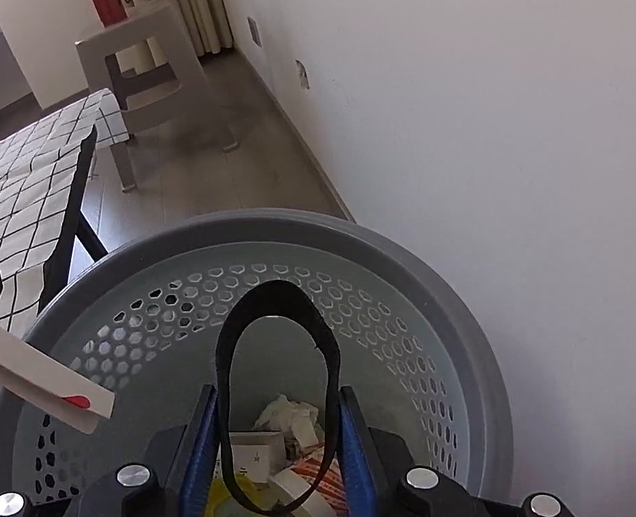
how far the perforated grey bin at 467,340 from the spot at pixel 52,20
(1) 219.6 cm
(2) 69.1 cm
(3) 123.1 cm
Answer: (1) 219.6 cm
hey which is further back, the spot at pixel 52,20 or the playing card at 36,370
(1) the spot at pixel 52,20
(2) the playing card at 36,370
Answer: (1) the spot at pixel 52,20
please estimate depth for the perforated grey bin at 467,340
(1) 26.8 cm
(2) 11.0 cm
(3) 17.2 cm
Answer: (3) 17.2 cm
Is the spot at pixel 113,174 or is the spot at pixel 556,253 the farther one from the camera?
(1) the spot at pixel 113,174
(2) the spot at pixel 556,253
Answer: (1) the spot at pixel 113,174
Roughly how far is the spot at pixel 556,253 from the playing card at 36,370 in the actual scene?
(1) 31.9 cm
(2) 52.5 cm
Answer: (1) 31.9 cm
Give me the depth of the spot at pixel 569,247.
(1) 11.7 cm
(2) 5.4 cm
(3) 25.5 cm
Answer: (3) 25.5 cm
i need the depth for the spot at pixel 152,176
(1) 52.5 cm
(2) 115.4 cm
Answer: (2) 115.4 cm
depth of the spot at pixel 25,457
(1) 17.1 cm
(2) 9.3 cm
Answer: (1) 17.1 cm
